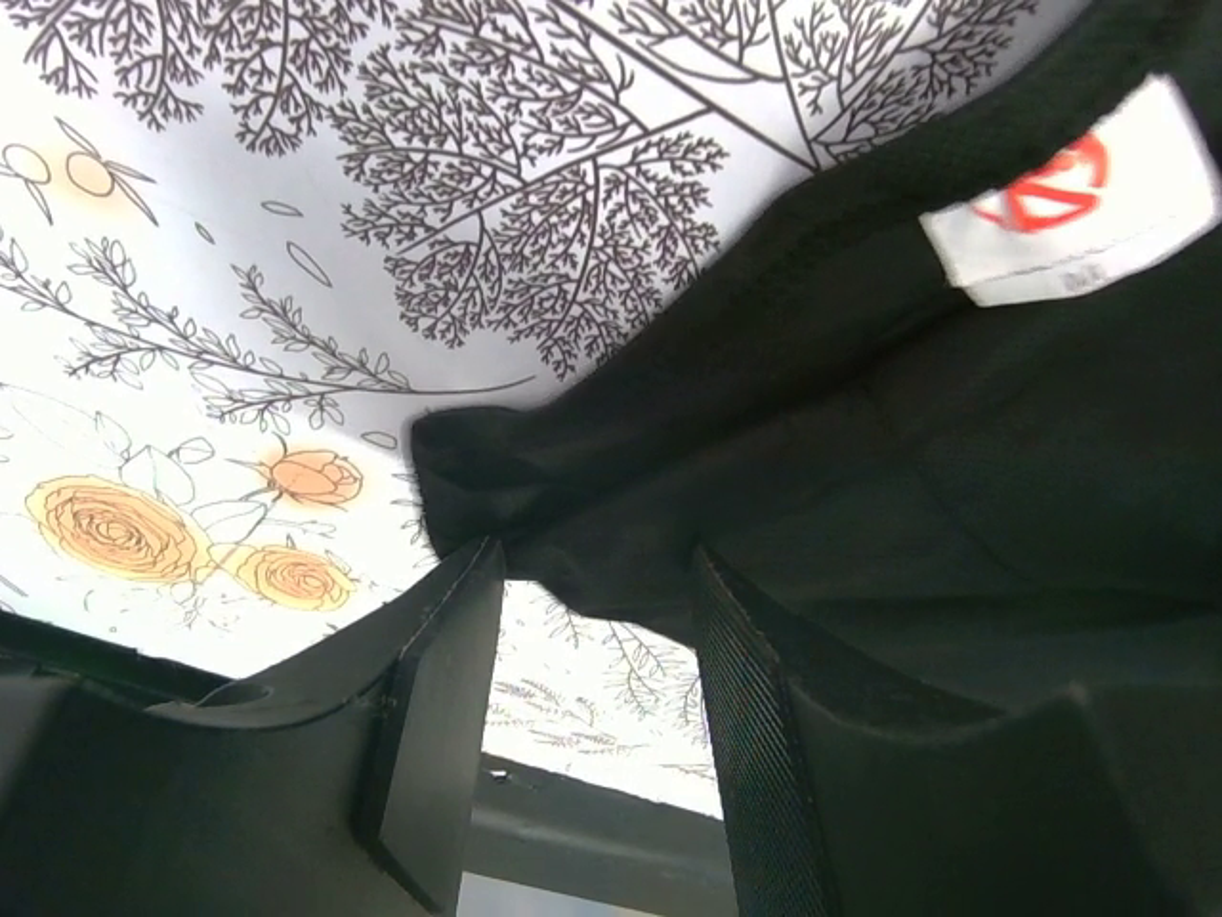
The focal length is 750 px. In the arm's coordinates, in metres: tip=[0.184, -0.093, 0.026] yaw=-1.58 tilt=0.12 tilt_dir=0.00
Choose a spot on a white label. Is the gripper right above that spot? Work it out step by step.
White label: at (1131, 191)
Spot straight below the gripper: (589, 523)
Error right in the image ≈ 0.072 m
Error up in the image ≈ 0.075 m
Image right, in the arm's axes = (cos(yaw), sin(yaw)) = (cos(-1.58), sin(-1.58)) = (-0.009, -1.000)
Image up, in the arm's axes = (-sin(yaw), cos(yaw)) = (1.000, -0.009)
Move = error right × image right + error up × image up = 0.072 × (-0.009, -1.000) + 0.075 × (1.000, -0.009) = (0.074, -0.073) m
New position = tip + move = (0.184, -0.093) + (0.074, -0.073) = (0.258, -0.166) m
Length of the move = √(0.074² + (-0.073)²) = 0.104 m
Lined up (within 0.02 m)? 0.104 ≥ 0.02, so no
